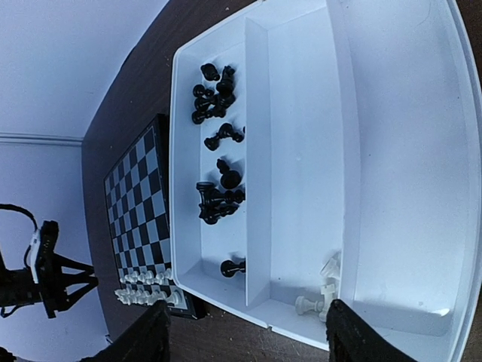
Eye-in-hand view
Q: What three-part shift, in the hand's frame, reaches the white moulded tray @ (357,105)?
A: 7.9 cm right, 6.8 cm up and 11.3 cm forward, gripper frame.
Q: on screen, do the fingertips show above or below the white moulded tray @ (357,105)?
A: In the picture, the fingertips are below the white moulded tray @ (357,105).
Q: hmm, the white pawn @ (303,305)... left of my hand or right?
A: Right.
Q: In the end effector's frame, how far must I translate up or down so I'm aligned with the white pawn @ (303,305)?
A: The TCP, moving up or down in the gripper frame to center on the white pawn @ (303,305), needs to go 8.0 cm down.
